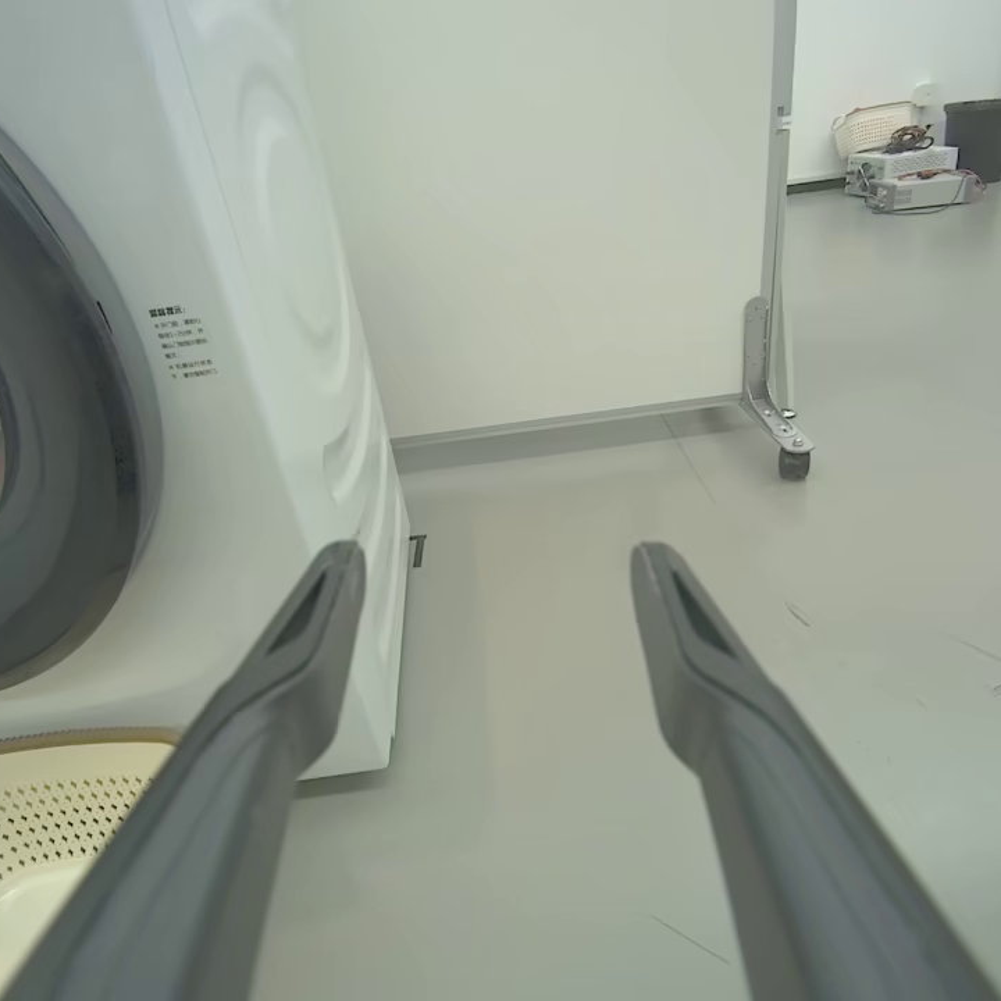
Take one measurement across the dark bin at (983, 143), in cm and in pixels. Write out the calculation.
Physical size ≈ 26.3 cm
Opposite edges: (983, 100), (983, 180)
Size in the image = 180 - 100 = 80 px
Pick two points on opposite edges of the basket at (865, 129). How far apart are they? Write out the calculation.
Physical size ≈ 31.8 cm
Opposite edges: (834, 139), (916, 114)
Size in the image = √((916 - 834)² + (139 - 114)²) = 86 px
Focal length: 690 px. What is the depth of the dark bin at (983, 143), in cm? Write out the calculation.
Distance from the camera = focal length · physical size / size in the image = 690 · 26.3 / 80 = 226.8 cm
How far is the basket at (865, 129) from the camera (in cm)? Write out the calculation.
Distance from the camera = focal length · physical size / size in the image = 690 · 31.8 / 86 = 255.1 cm
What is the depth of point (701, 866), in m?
0.565
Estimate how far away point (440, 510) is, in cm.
110.2
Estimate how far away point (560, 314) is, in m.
1.019
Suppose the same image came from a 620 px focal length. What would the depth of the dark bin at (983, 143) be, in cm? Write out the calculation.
Distance from the camera = focal length · physical size / size in the image = 620 · 26.3 / 80 = 203.8 cm
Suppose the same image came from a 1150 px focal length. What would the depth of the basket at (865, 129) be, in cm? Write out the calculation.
Distance from the camera = focal length · physical size / size in the image = 1150 · 31.8 / 86 = 425.2 cm
